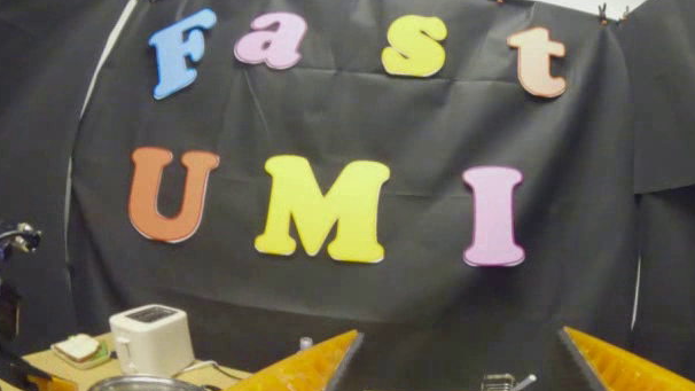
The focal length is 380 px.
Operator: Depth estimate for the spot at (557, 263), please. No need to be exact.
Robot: 895 millimetres.
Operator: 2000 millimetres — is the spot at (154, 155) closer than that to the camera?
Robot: Yes.
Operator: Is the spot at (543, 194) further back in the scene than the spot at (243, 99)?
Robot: No.
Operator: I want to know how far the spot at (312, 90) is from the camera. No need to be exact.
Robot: 1166 millimetres.
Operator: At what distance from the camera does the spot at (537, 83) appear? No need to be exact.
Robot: 1029 millimetres.
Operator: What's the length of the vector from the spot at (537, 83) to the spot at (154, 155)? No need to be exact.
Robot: 1323 millimetres.
